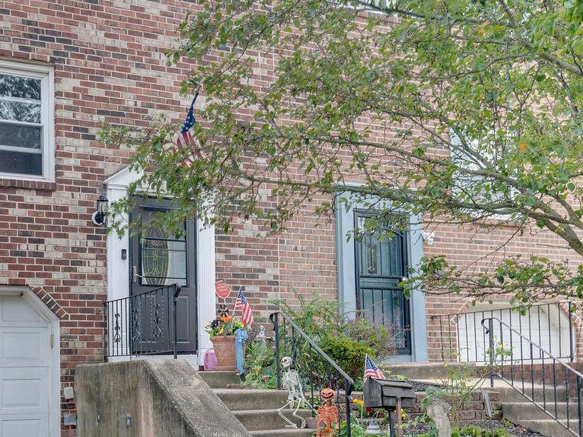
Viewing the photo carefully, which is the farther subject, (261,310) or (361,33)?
(261,310)

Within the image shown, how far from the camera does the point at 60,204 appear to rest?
9533 mm

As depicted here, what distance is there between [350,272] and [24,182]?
4581 mm

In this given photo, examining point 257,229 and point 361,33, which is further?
point 257,229

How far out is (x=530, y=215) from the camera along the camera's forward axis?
17.3 ft

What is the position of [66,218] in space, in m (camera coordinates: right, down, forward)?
(-2.77, 0.00, 9.54)

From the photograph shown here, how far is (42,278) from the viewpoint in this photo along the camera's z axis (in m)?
9.25

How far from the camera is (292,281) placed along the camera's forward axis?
10.8 m

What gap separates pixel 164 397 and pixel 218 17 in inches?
130

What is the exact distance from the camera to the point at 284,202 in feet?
20.5

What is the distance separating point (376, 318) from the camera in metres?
11.3

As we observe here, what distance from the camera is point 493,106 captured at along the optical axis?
5.94 metres

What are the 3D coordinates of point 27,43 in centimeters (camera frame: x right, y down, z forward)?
(-325, -213, 974)

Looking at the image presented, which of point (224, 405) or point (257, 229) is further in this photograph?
point (257, 229)

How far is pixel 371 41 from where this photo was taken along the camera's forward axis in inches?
241

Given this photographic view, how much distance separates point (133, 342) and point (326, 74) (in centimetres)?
461

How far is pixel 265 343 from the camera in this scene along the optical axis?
30.4 ft

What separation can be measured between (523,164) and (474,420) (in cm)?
387

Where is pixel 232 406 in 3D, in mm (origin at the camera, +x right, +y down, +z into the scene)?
(-595, 1893, 7821)

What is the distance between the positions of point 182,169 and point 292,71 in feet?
3.45

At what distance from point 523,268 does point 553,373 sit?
422cm
